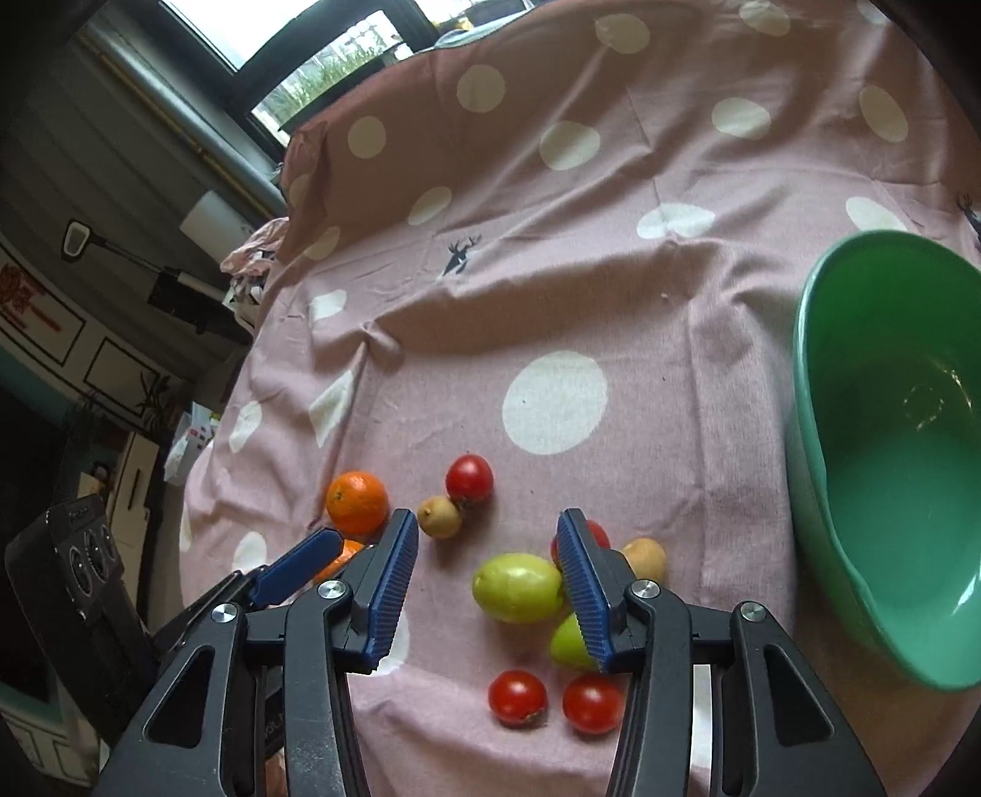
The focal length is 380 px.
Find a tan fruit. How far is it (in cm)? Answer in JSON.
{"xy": [437, 513], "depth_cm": 20.6}
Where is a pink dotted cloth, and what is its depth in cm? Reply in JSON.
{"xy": [550, 247], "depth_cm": 27.7}
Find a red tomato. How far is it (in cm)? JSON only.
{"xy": [515, 696], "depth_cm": 13.9}
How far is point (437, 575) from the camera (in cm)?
21.3
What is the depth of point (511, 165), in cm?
35.0
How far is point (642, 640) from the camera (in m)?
0.064
